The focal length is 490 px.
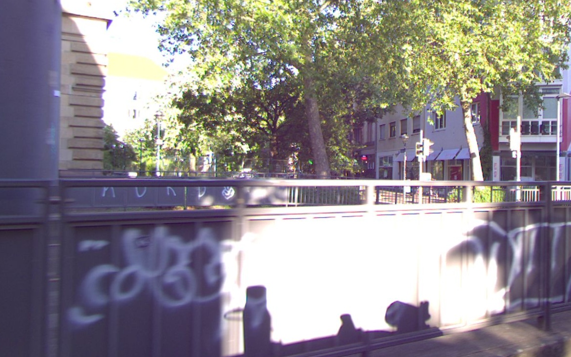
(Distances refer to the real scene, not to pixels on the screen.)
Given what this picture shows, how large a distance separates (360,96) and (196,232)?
119 feet

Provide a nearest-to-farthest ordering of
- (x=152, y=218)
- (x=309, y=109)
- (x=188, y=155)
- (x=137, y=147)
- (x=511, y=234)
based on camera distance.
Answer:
1. (x=511, y=234)
2. (x=152, y=218)
3. (x=309, y=109)
4. (x=188, y=155)
5. (x=137, y=147)

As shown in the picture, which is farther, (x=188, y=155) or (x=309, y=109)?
(x=188, y=155)

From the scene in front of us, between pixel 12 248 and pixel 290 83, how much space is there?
24022 mm

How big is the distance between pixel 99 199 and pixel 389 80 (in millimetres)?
12142

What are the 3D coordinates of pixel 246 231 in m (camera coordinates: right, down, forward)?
(-0.79, 1.04, 10.30)

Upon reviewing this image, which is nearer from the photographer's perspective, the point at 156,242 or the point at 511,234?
the point at 511,234

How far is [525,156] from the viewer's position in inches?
1361

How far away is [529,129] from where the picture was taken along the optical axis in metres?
27.8

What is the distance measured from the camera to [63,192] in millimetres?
2081

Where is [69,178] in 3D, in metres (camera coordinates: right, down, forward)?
(-0.81, 0.00, 1.98)

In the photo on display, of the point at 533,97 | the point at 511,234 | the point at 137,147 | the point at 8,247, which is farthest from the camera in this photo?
the point at 137,147

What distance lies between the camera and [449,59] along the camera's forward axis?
72.6 feet

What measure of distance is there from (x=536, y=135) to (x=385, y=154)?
801 inches

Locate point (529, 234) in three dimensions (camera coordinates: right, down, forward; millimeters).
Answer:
(1604, 355, 3041)

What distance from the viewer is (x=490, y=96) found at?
2963cm

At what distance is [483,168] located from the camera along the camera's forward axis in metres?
29.9

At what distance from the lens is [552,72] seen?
76.0 feet

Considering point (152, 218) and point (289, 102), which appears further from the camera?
point (289, 102)

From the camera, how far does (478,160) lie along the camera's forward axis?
99.2 ft

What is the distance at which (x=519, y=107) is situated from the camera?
92.5ft

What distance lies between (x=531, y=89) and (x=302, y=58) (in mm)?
15052

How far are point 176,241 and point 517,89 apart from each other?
84.7ft
